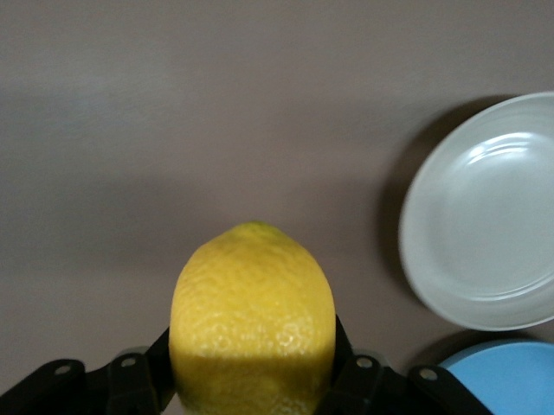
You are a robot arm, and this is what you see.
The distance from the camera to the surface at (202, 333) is 106 mm.
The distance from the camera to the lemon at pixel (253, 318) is 105 mm.
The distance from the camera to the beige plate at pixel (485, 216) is 279 mm.
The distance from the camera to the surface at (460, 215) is 278 mm.
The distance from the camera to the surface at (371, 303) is 307 mm.
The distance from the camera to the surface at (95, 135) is 257 mm.
